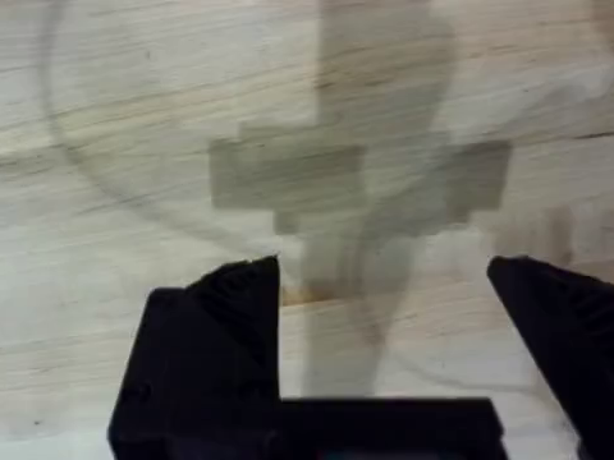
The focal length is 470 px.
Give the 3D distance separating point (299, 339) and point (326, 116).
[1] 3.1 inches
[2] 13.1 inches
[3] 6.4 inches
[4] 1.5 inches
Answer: 3
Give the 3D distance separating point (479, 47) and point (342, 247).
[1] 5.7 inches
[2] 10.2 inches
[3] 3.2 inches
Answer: 1
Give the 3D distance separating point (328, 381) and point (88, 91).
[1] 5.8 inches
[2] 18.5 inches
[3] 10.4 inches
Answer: 3
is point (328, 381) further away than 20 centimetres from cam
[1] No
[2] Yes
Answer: 2
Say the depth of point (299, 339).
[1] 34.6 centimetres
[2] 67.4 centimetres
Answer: 1
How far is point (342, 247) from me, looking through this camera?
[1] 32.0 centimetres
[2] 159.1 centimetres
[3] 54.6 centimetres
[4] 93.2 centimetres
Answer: 1
